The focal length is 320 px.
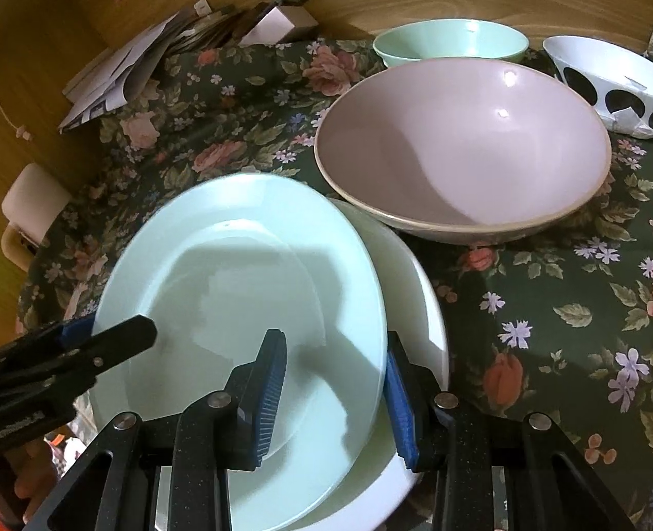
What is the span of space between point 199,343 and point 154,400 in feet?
0.145

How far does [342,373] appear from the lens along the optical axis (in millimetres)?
113

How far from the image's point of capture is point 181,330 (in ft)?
0.519

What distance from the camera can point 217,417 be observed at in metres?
0.070

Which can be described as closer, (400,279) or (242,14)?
(400,279)

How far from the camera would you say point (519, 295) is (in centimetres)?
12.7

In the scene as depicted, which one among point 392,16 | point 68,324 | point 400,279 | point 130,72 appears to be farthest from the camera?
point 392,16

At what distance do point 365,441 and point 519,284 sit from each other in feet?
0.326

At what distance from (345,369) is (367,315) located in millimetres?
22

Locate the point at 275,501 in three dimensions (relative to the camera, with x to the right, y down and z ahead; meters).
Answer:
(-0.020, 0.091, 0.096)

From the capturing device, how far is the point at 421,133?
0.631 ft

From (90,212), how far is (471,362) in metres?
0.440

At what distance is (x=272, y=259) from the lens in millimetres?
150

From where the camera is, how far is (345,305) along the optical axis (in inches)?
4.71

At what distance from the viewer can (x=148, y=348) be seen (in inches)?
5.80

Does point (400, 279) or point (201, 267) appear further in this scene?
point (201, 267)

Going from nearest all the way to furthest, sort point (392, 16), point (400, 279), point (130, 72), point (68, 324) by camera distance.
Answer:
point (400, 279) < point (68, 324) < point (130, 72) < point (392, 16)

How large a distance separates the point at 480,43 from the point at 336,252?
0.288 m

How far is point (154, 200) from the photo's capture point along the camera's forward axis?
30.6 cm

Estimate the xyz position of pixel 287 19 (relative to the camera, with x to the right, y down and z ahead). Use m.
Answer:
(-0.039, -0.243, 0.244)

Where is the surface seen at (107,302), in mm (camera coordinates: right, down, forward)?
(-137, 23, 164)

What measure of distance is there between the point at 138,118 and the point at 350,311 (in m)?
0.343

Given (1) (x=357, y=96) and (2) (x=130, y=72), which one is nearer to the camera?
(1) (x=357, y=96)
